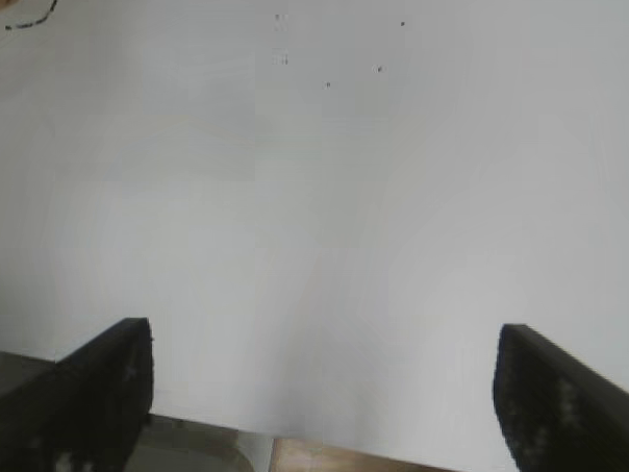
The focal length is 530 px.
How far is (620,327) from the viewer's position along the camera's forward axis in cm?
36.0

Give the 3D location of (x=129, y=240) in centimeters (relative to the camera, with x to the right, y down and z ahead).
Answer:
(-12.6, 0.3, 37.0)

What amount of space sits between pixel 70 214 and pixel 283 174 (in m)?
0.148

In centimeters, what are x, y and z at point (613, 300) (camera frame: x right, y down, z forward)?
(20.1, 4.3, 36.0)

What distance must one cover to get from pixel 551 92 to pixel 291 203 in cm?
19.4

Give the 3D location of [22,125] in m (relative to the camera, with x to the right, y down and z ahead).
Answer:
(-0.200, -0.076, 0.372)

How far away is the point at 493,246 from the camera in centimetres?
36.4

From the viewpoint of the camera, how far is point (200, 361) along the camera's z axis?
367 mm

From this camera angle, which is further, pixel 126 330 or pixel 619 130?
pixel 619 130

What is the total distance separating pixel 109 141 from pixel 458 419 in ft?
0.994

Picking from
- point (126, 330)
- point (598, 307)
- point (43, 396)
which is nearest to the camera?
point (43, 396)

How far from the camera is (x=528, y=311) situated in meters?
0.362

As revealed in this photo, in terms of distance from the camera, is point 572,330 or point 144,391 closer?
point 144,391

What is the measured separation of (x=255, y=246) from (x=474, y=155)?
163mm

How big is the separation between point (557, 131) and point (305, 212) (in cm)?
18.1

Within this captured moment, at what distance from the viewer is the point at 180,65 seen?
0.370 metres

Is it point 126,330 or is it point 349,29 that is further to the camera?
point 349,29

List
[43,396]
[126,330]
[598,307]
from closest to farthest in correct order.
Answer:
[43,396] < [126,330] < [598,307]

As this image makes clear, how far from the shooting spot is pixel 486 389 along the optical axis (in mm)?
362

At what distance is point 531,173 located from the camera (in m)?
0.364

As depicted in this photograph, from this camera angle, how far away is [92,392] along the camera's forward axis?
93 millimetres

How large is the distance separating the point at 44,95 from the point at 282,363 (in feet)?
0.807

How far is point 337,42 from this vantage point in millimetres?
367
